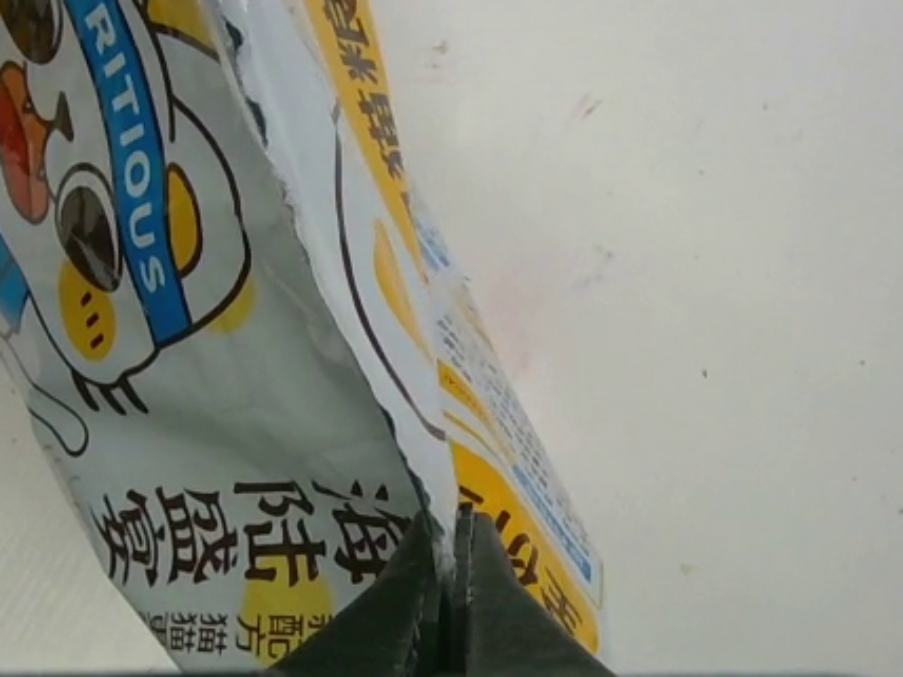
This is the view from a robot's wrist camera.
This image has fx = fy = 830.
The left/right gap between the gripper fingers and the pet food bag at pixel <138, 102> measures 5.9 cm to the left.
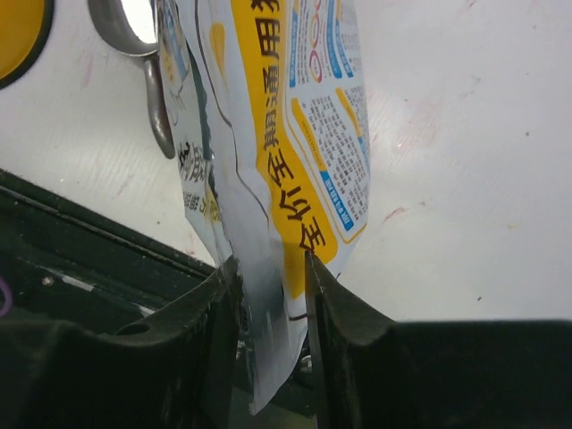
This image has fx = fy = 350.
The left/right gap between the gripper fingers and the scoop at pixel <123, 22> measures 15.4 cm to the left.
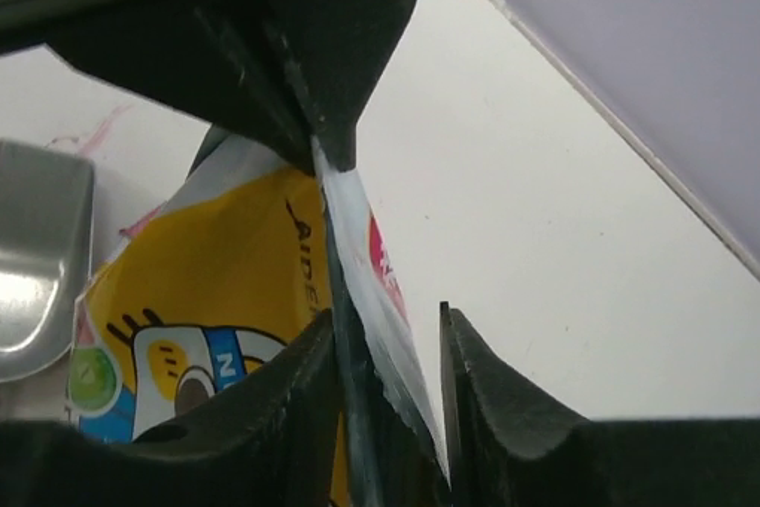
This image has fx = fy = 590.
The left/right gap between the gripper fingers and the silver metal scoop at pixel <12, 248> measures 23.3 cm to the left.
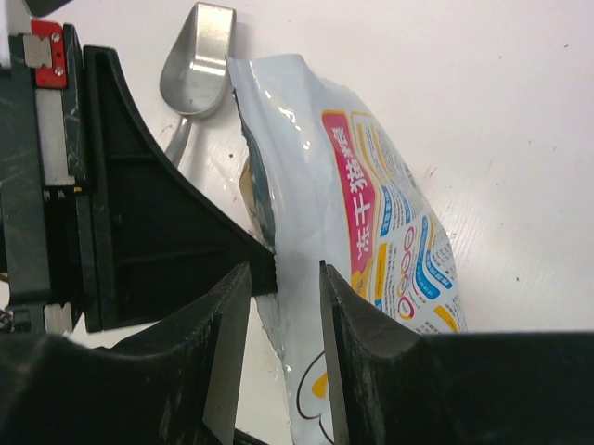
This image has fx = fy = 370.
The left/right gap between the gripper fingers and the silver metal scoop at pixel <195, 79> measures 12.6 cm to the left.
